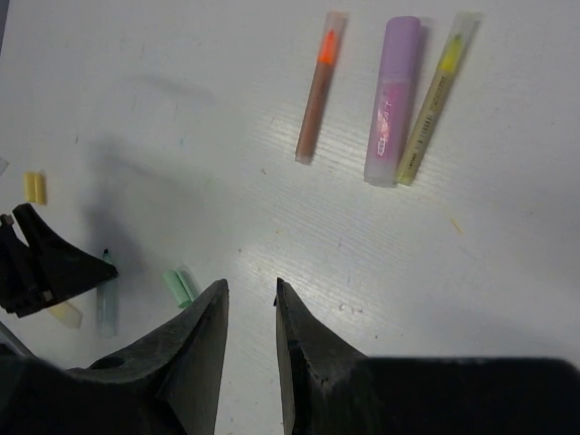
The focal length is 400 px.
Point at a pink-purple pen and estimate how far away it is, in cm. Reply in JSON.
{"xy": [392, 110], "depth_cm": 28.4}
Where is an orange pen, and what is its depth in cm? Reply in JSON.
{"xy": [335, 19], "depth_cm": 31.2}
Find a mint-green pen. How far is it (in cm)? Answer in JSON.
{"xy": [107, 292], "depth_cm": 47.1}
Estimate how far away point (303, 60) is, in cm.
33.3
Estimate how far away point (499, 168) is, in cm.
26.3
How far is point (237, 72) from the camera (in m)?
0.367
